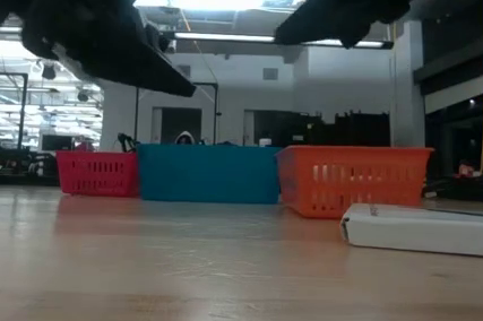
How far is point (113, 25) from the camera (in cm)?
28.5
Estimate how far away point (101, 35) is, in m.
0.287
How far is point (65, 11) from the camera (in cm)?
23.6
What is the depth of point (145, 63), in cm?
30.3
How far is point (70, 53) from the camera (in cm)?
30.8
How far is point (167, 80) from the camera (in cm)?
30.3
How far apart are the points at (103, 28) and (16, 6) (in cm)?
9.7
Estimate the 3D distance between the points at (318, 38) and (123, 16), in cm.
15.5
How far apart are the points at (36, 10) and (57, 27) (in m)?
0.015
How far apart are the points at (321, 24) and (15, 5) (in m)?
0.258
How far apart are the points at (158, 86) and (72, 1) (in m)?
0.088
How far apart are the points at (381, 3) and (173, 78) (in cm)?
16.2
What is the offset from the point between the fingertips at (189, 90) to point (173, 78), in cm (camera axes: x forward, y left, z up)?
-0.6, 1.3, 0.9
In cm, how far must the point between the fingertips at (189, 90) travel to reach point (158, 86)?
2.6
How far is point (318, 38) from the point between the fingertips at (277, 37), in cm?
3.4
